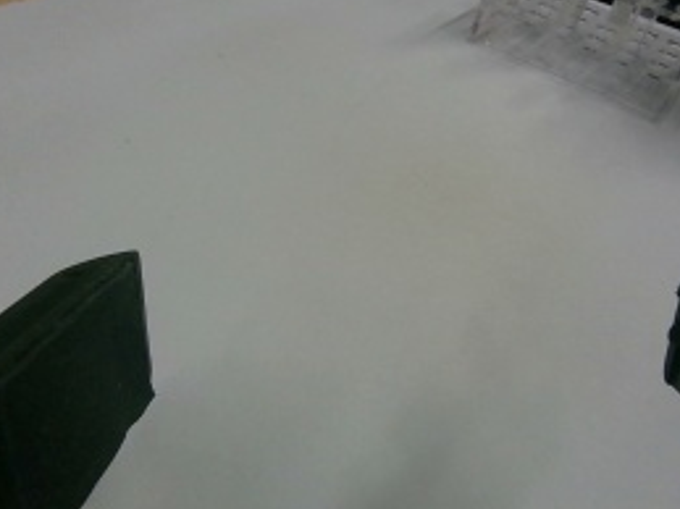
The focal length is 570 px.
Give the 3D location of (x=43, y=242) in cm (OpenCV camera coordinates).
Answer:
(-13.2, -0.5, 25.6)

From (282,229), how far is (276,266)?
2.4 centimetres

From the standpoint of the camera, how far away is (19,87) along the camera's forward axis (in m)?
0.336

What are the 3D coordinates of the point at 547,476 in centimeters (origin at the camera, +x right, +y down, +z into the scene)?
(7.6, 8.1, 20.6)

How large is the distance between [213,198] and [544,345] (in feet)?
0.569

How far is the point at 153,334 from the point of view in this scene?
0.230 metres

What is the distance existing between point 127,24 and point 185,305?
10.12 inches

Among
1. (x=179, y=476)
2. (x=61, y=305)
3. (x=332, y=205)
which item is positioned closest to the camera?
(x=61, y=305)

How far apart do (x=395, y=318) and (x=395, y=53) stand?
0.811 feet

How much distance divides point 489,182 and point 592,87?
0.159 meters

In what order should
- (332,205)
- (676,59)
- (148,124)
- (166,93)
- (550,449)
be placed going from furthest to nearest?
(676,59), (166,93), (148,124), (332,205), (550,449)

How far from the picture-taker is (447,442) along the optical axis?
0.211 metres

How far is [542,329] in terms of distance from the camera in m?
0.254

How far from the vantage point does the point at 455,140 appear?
0.352 meters

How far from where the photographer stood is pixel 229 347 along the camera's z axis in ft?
0.754

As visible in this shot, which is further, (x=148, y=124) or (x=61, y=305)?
(x=148, y=124)

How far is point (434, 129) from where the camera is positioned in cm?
35.7

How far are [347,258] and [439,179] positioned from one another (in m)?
0.086

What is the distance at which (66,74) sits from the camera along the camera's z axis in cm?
35.1

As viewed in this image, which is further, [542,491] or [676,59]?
[676,59]

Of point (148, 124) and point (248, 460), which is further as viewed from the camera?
point (148, 124)

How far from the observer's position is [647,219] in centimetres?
31.8

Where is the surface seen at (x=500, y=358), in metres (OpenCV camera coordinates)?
(0.068, 0.044, 0.241)
